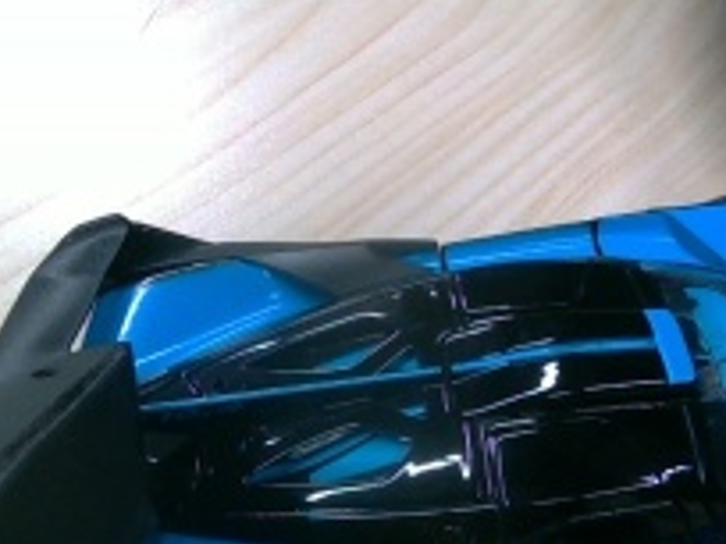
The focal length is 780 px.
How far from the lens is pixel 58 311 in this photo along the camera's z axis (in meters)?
0.099

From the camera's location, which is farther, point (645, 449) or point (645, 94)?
point (645, 94)

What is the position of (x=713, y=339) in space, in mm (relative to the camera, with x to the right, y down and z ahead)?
(50, 10, 106)

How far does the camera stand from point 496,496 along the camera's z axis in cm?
9.4

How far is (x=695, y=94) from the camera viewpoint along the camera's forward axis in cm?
17.8

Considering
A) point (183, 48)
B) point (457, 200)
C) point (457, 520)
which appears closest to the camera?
point (457, 520)

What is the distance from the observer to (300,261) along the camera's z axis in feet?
0.388

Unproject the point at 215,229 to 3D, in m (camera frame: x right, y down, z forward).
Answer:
(-0.030, -0.008, 0.161)

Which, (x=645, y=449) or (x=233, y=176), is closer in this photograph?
(x=645, y=449)

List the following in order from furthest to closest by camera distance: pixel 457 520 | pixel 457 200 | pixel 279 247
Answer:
pixel 457 200 → pixel 279 247 → pixel 457 520

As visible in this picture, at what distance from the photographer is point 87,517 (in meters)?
0.073

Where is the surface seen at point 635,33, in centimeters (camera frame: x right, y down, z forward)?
(6.8, -5.9, 19.3)

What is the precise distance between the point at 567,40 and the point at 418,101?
4.3 cm

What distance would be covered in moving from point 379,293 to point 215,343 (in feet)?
0.080

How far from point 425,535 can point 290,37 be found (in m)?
0.141

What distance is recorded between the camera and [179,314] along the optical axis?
0.106 m

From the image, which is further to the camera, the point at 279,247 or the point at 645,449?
the point at 279,247

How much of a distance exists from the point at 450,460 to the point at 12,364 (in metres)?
0.055

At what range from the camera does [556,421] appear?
9.8cm

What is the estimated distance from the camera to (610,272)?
0.114 metres

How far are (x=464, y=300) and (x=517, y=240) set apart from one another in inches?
0.69

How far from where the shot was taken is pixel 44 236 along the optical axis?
0.533ft
